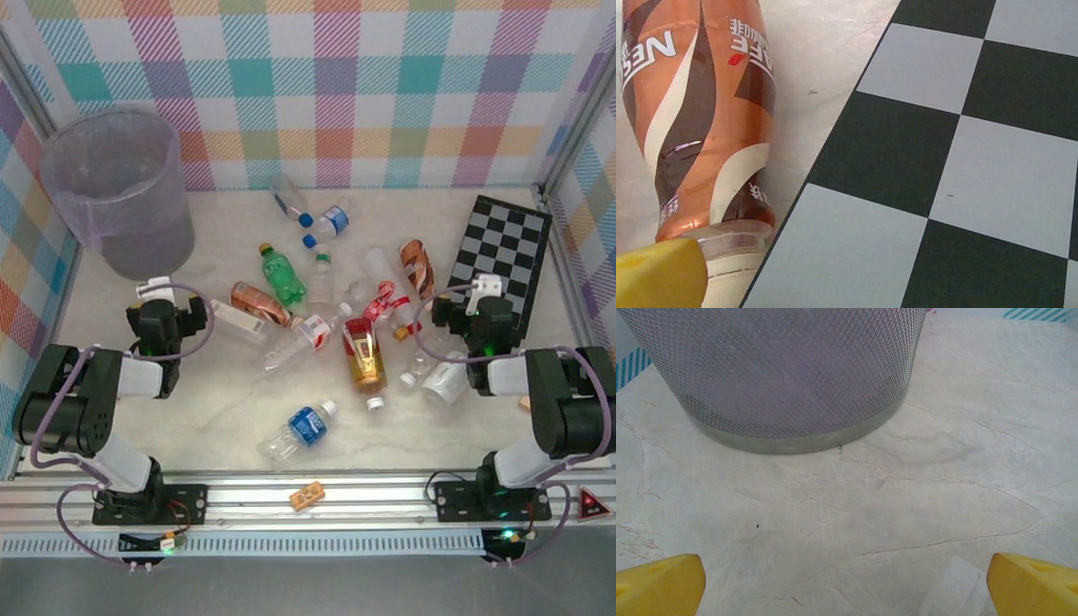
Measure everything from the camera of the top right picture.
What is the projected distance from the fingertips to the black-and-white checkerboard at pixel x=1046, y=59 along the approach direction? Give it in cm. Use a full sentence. Ignoring sideways offset, the black-and-white checkerboard at pixel x=1046, y=59 is ahead of the fingertips along the gripper's axis by 8.1 cm.
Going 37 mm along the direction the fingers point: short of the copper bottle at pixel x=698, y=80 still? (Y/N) Y
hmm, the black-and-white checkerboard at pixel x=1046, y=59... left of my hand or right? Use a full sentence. To line up with the black-and-white checkerboard at pixel x=1046, y=59, the gripper must shift right.
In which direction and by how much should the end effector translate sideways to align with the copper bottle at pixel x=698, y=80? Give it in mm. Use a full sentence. Centering the tool tip on the copper bottle at pixel x=698, y=80 calls for a sideways translation of 75 mm left.
